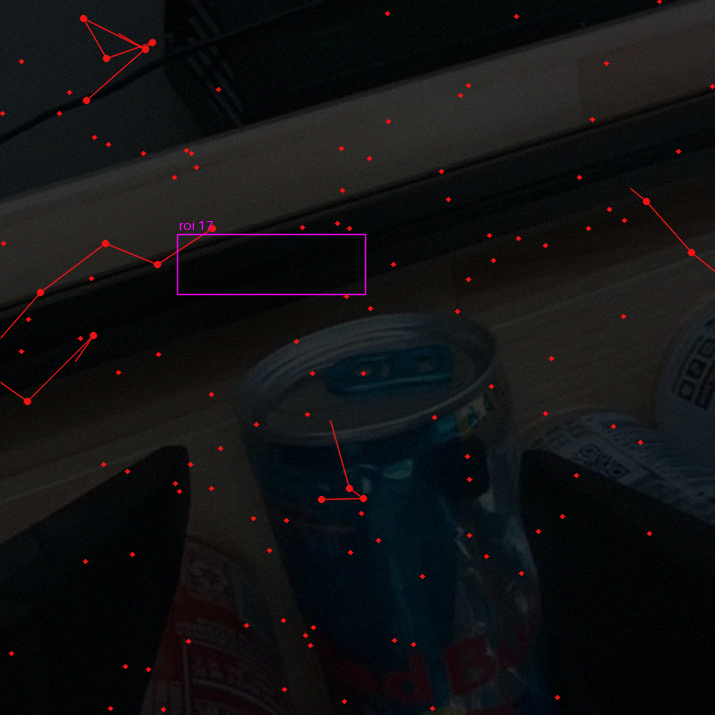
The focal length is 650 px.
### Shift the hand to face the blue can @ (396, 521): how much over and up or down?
right: 0.006 m / down: 0.005 m

